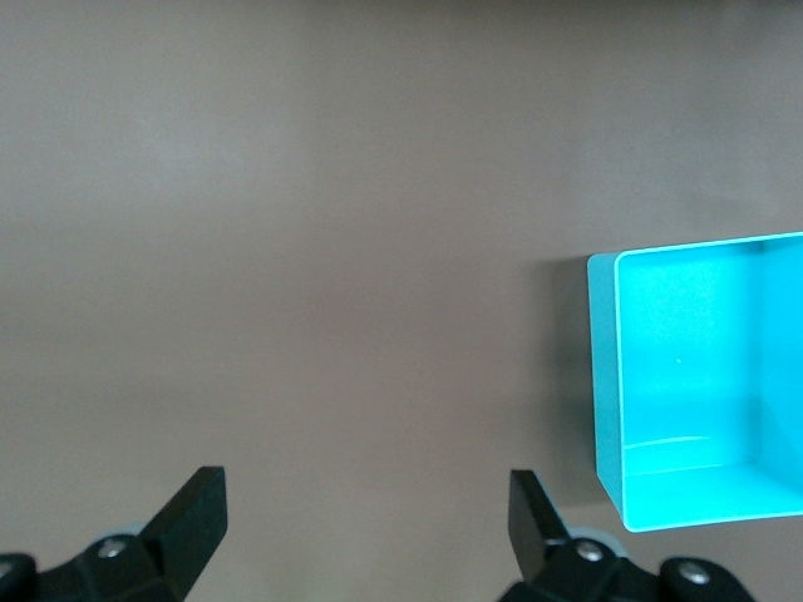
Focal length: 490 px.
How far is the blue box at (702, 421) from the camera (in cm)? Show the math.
Actual span ≈ 32.9 cm
Edge pixels: (694, 244), (707, 523)
Span in the image = √((707 - 694)² + (523 - 244)²) = 279 px
Depth = focal length · actual span / span in the image = 490 · 32.9 / 279 = 57.8 cm
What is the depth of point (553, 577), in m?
0.096
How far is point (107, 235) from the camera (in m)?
0.589
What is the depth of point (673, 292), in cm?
60.8
